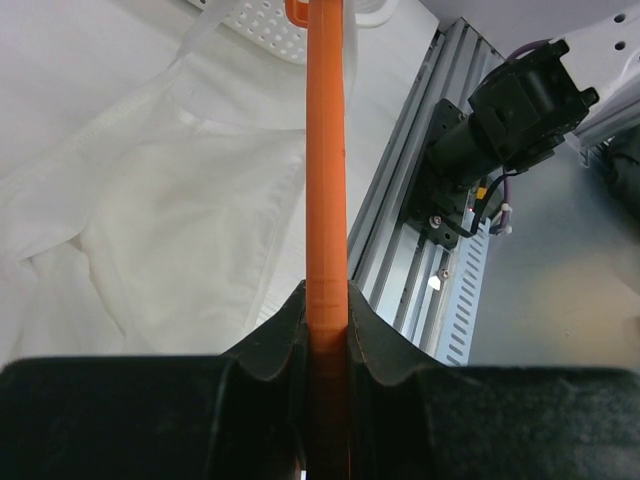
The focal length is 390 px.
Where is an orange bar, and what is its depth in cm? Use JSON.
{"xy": [327, 442], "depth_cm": 8.8}
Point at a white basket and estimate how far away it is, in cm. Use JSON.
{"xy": [261, 20], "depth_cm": 32.8}
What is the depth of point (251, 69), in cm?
35.3
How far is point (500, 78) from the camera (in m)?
0.326
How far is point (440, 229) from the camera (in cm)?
39.6
